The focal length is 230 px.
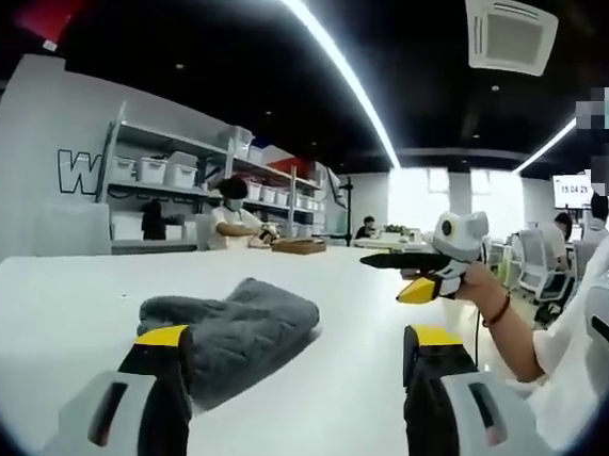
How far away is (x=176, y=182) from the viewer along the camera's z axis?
2.020 m

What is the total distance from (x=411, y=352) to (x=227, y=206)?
194.7cm

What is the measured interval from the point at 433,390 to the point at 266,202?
11.209 ft

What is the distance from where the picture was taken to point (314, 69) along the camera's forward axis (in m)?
2.176

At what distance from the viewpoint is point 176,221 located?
2.546 meters

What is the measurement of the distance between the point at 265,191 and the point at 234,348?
329.8 centimetres

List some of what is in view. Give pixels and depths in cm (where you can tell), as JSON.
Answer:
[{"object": "seated person", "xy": [230, 215], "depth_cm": 189.2}, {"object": "grey folded towel", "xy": [233, 326], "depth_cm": 20.6}, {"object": "white table", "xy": [47, 305]}]

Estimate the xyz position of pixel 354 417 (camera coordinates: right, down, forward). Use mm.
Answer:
(47, 167, 144)

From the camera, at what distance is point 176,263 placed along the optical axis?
78.3 cm

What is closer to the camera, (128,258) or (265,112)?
(128,258)

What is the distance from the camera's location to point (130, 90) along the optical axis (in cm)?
175.8

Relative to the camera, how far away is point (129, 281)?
46.0cm

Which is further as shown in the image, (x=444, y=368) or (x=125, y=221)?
(x=125, y=221)

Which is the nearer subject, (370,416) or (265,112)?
(370,416)

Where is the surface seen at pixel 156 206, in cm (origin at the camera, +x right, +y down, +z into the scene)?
(-165.4, -25.1, 212.9)

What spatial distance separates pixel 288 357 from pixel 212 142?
11.299 feet

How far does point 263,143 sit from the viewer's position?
4.053 m

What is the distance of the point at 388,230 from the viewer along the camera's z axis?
3604 mm
